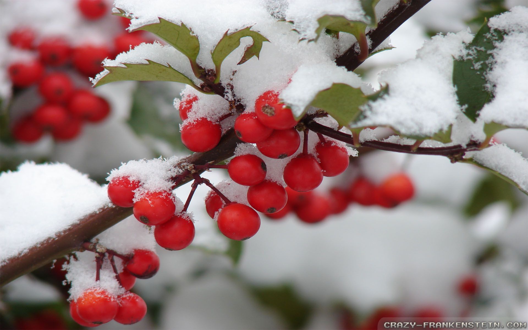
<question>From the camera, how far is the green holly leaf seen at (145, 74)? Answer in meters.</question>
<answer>The depth is 0.115 m.</answer>
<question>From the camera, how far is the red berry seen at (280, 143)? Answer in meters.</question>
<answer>The depth is 0.113 m.</answer>
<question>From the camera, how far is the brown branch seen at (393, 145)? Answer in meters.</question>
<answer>The depth is 0.114 m.</answer>
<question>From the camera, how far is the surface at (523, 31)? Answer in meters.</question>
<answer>The depth is 0.111 m.</answer>
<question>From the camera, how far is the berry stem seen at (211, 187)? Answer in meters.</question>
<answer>The depth is 0.124 m.</answer>
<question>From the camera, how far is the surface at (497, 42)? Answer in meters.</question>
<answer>The depth is 0.110 m.</answer>
